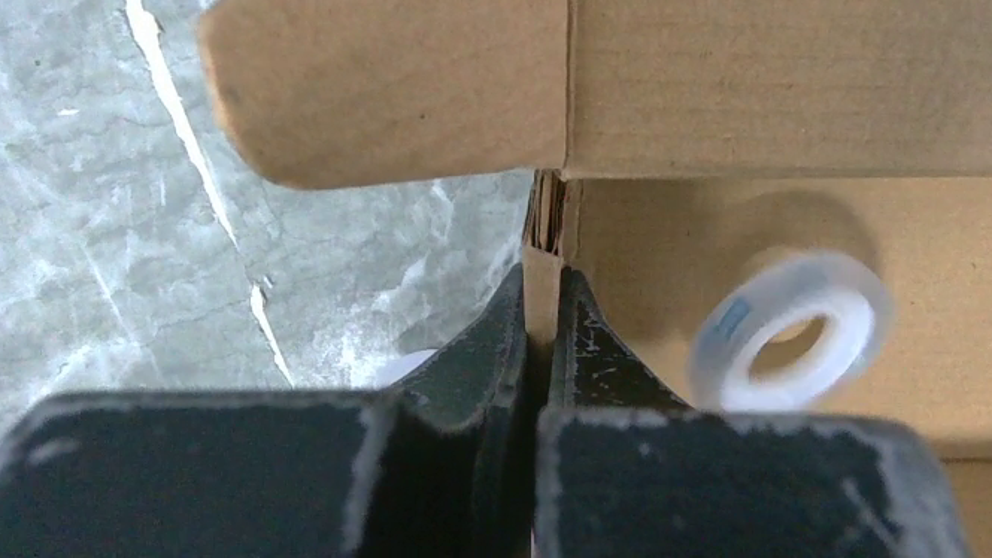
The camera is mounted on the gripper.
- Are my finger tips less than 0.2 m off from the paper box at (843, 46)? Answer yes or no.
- yes
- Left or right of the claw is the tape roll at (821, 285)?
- right
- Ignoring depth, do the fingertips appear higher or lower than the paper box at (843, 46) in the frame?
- lower
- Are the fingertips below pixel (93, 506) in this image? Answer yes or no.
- no
